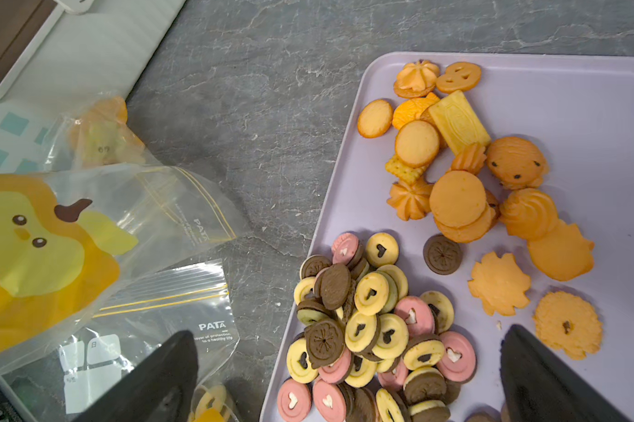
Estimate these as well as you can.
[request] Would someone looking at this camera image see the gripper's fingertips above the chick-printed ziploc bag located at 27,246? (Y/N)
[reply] N
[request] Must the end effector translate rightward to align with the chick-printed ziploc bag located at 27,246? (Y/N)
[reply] N
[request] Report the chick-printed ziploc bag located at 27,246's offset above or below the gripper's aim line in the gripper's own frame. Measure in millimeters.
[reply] down by 37 millimeters
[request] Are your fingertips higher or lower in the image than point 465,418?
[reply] higher
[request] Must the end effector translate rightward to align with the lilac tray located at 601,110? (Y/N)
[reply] Y
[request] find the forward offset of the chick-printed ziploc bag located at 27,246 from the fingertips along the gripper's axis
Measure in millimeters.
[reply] roughly 95 millimeters
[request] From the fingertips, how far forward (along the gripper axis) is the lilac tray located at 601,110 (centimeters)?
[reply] roughly 20.2 centimeters
